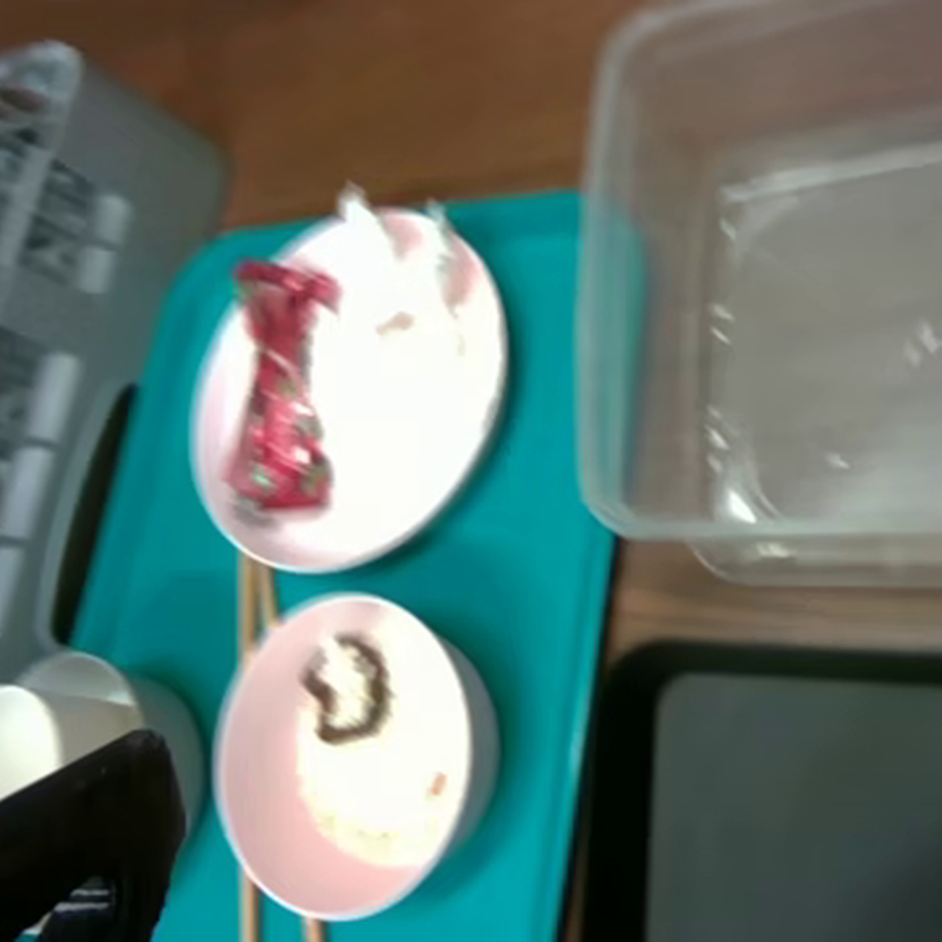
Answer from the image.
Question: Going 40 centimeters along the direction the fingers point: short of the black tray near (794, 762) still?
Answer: No

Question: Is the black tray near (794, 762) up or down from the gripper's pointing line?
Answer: Down

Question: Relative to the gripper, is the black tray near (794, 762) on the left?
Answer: No

